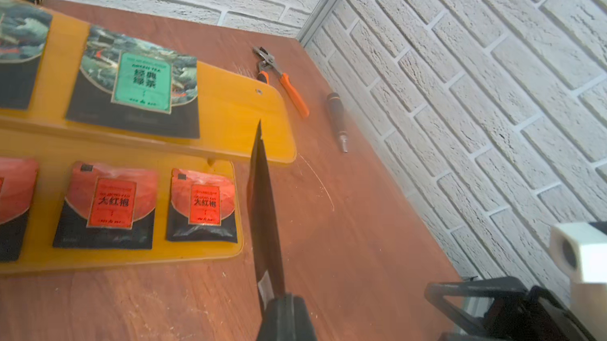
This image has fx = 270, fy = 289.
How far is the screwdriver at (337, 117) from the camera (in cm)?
63.7
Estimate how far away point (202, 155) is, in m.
0.22
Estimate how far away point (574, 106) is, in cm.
47.5
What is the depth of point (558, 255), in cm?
20.7
